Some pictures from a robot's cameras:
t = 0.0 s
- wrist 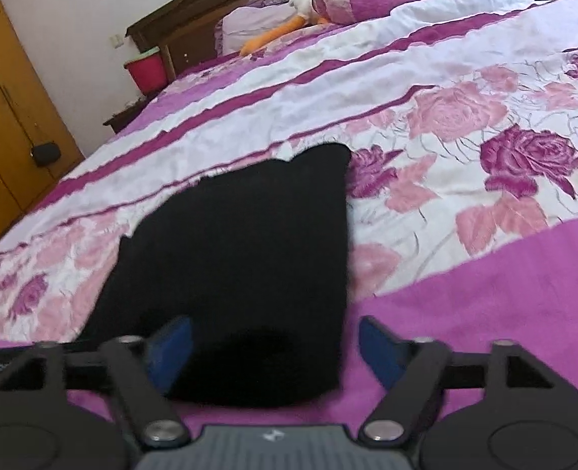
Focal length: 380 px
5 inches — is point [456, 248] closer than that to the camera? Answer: no
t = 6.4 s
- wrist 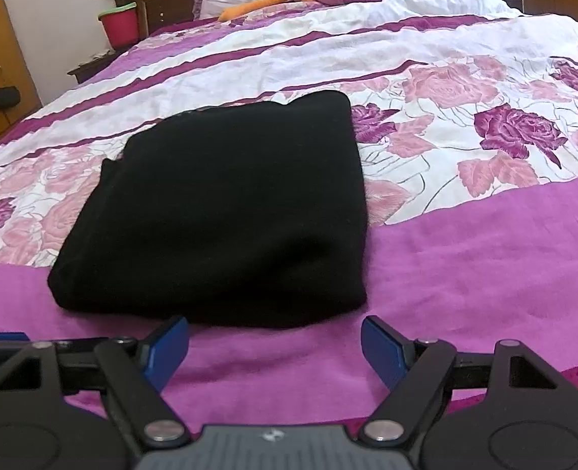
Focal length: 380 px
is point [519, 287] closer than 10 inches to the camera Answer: yes
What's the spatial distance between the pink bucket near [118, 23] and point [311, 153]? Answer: My estimate is 87.9 inches.
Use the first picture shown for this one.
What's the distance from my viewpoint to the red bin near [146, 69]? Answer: The depth is 79.6 inches.
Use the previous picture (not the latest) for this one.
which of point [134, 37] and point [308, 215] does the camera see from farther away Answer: The more distant is point [134, 37].
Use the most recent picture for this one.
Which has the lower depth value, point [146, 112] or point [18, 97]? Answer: Should be point [146, 112].
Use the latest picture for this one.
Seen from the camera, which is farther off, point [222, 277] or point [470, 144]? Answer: Point [470, 144] is deeper.
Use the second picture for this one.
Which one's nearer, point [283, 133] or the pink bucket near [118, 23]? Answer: Point [283, 133] is closer to the camera.
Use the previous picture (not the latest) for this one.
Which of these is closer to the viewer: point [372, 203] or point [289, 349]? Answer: It's point [289, 349].
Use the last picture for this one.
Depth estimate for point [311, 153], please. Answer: 9.3 inches, roughly.
